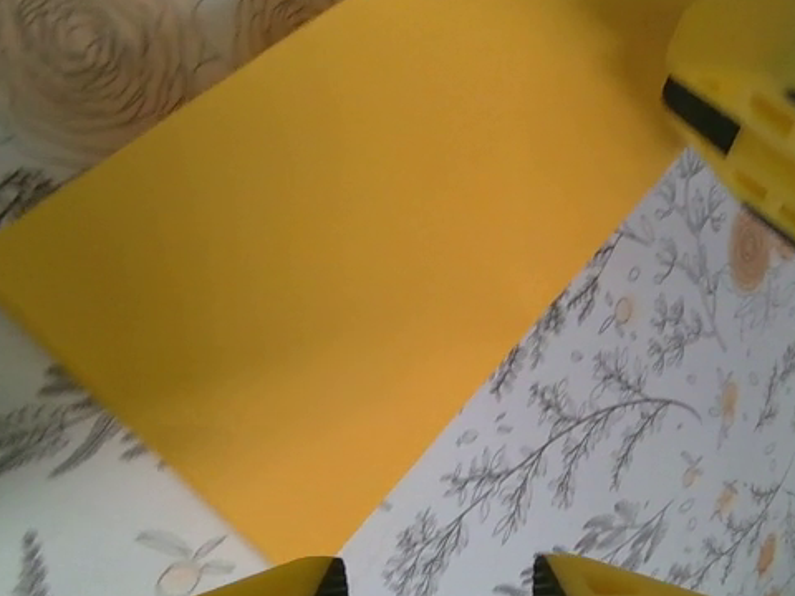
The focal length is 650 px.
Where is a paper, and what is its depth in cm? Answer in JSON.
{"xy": [269, 287], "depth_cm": 12.6}
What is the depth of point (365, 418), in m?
0.14
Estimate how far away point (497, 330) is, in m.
0.16
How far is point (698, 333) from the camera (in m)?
0.26
